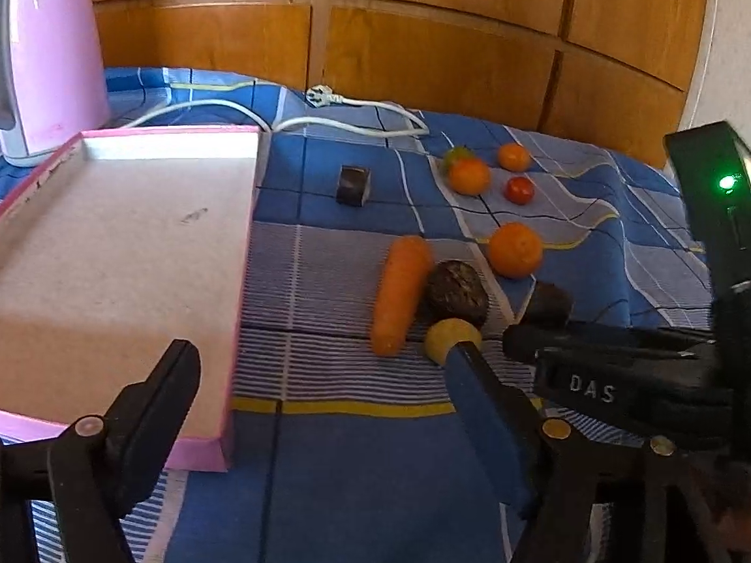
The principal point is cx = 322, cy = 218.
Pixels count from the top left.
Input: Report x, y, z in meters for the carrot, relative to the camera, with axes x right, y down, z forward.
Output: (0.050, 0.014, 0.226)
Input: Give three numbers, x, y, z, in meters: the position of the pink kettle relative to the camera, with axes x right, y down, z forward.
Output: (-0.272, -0.148, 0.310)
